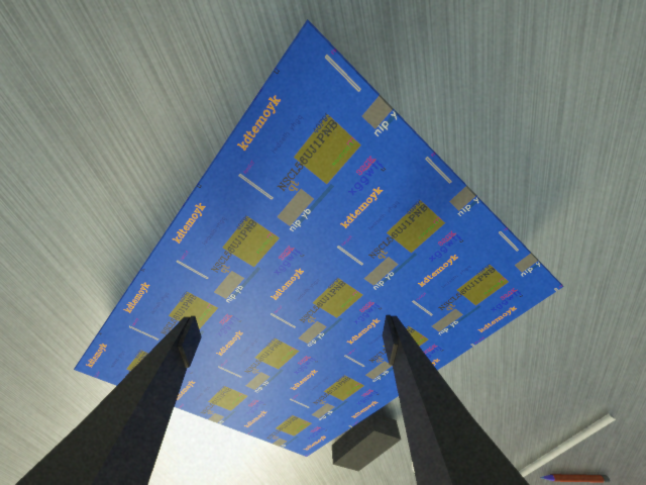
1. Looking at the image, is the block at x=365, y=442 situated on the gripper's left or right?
right
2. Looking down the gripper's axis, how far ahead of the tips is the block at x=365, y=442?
4 cm
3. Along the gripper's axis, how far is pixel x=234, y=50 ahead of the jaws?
8 cm
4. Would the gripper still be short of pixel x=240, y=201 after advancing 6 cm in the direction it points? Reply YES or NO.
NO
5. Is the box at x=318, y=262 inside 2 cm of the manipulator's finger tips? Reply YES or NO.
NO
